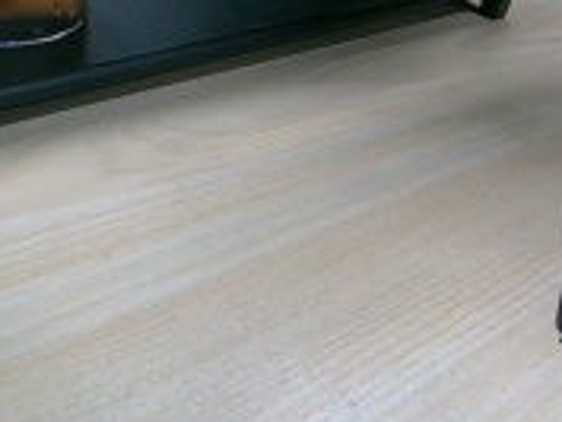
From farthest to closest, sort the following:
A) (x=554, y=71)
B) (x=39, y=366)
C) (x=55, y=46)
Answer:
(x=554, y=71) > (x=55, y=46) > (x=39, y=366)

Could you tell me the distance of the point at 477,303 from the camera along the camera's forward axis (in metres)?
0.182

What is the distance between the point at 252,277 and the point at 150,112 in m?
0.081

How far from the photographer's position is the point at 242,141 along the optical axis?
222mm

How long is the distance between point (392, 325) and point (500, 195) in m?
0.075

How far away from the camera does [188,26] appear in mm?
265

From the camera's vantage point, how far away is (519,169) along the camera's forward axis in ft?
0.784

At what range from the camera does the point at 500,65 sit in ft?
1.009

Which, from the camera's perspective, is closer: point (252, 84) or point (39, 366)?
point (39, 366)

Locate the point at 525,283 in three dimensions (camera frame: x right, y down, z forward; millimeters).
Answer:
(62, 18, 191)

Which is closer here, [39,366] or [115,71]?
[39,366]

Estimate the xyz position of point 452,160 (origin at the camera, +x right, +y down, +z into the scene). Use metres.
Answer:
(0.055, -0.017, 0.236)

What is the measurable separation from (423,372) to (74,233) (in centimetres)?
8.9

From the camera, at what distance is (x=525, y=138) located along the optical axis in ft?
0.844

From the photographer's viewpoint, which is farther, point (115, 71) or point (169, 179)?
point (115, 71)

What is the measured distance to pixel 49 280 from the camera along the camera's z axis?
6.23 inches

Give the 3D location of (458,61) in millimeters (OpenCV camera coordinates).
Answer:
(75, -64, 304)

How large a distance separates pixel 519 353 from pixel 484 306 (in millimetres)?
15

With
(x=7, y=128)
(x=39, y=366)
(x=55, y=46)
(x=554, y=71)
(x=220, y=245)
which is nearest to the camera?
(x=39, y=366)

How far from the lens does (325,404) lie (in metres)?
0.147

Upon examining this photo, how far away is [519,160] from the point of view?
0.244m
